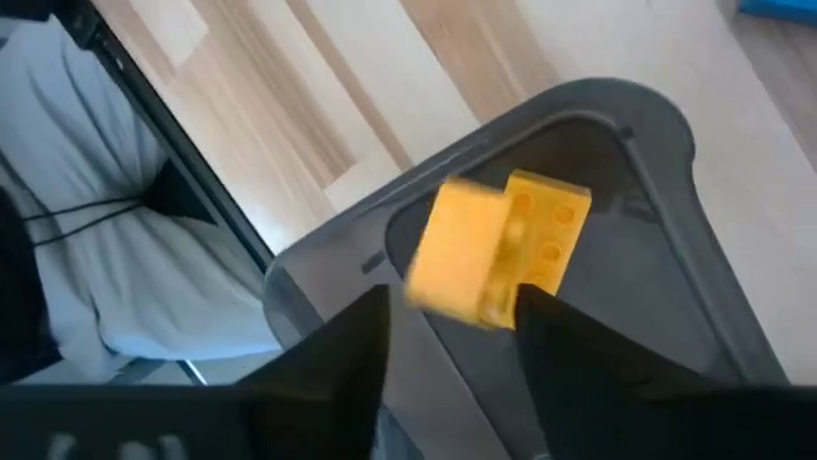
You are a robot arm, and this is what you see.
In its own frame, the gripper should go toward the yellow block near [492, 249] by 1.3 cm to the right and 0.6 cm up.
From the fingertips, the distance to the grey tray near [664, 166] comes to 11.5 cm.
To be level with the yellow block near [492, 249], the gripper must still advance 2.1 cm.
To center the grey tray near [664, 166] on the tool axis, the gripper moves 9.0 cm to the right and 2.2 cm up.
